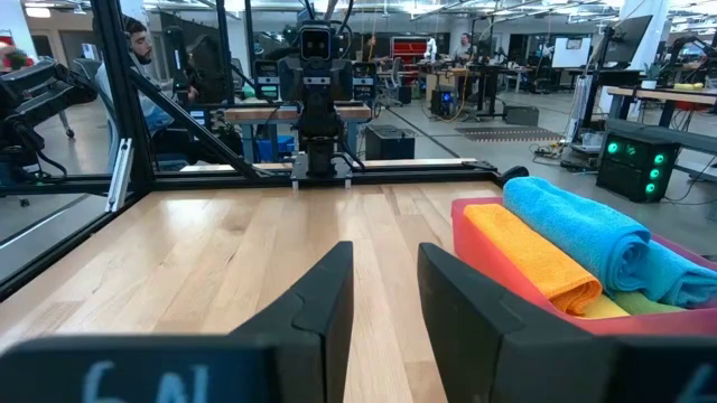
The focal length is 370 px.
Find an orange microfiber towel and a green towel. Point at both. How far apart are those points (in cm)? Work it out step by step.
Orange microfiber towel: at (571, 287), depth ~ 31.5 cm
Green towel: at (631, 301), depth ~ 33.0 cm
Offset in the image plane ~ 6.6 cm
Depth offset = 33.0 - 31.5 = 1.5 cm
Total distance = sqrt(offset in the image plane**2 + depth offset**2) = sqrt(6.6**2 + 1.5**2) = 6.8 cm
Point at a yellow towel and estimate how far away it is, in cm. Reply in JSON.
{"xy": [603, 308], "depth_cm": 31.7}
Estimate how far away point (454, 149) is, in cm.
320.6
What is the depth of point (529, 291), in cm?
32.1
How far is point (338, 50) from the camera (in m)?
0.576
